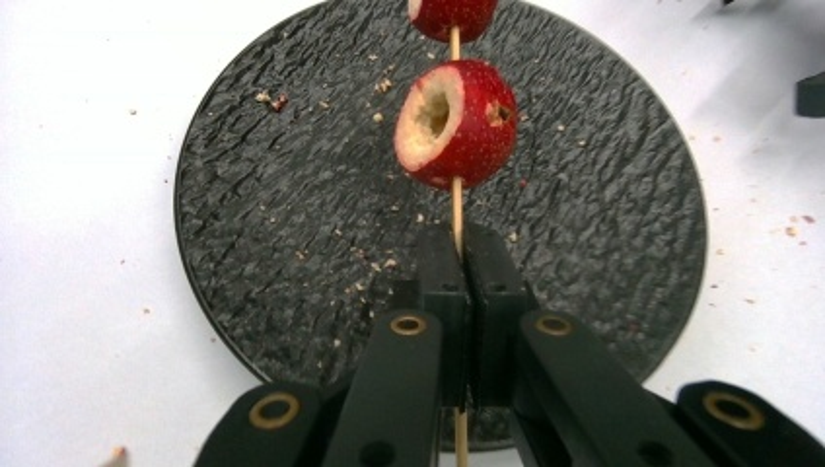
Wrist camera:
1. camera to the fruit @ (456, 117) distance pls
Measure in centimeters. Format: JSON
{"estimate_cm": 8.8}
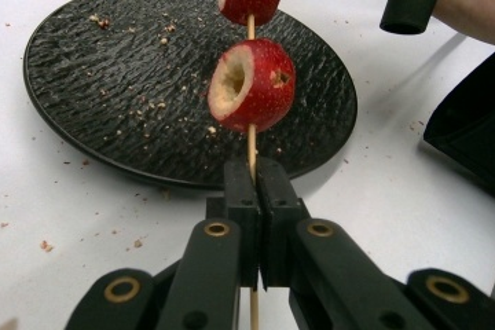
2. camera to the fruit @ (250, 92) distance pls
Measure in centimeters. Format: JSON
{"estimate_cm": 8.7}
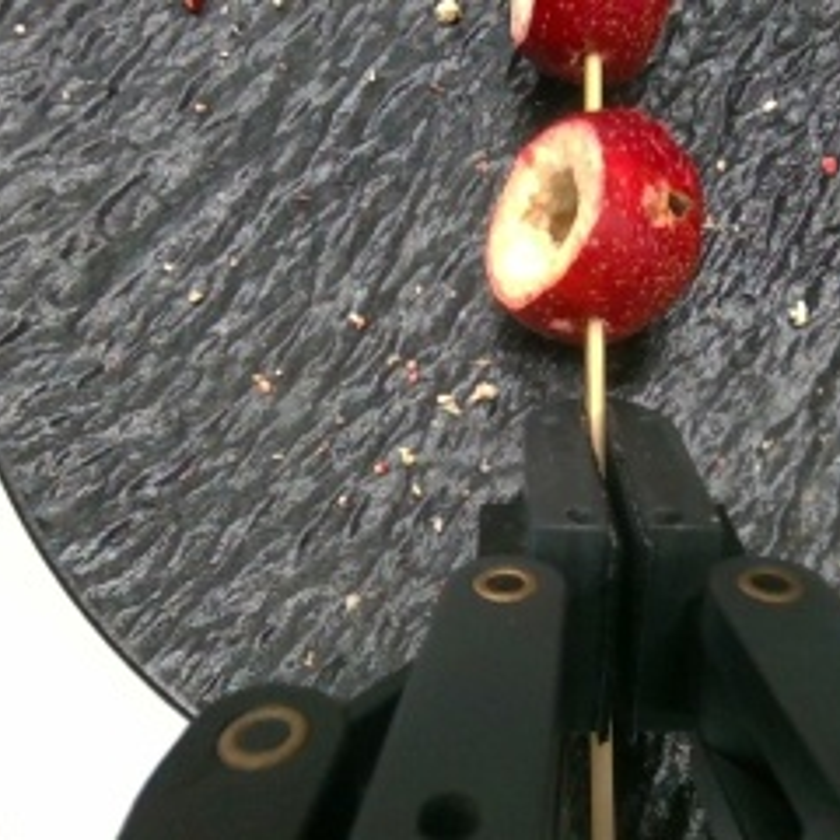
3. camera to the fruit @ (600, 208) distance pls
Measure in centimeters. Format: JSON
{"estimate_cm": 8.6}
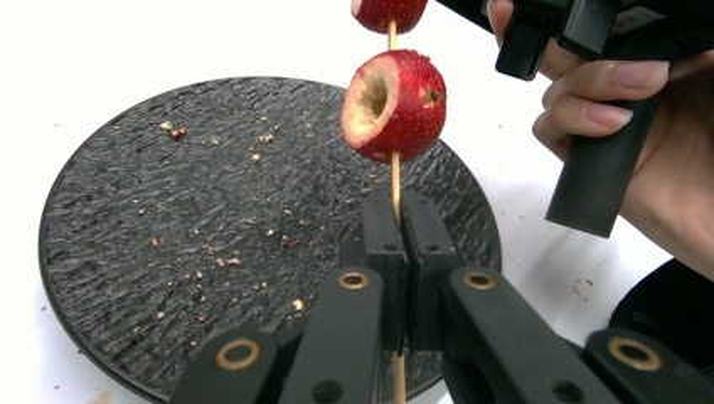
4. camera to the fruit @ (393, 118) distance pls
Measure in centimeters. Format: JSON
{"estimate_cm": 8.7}
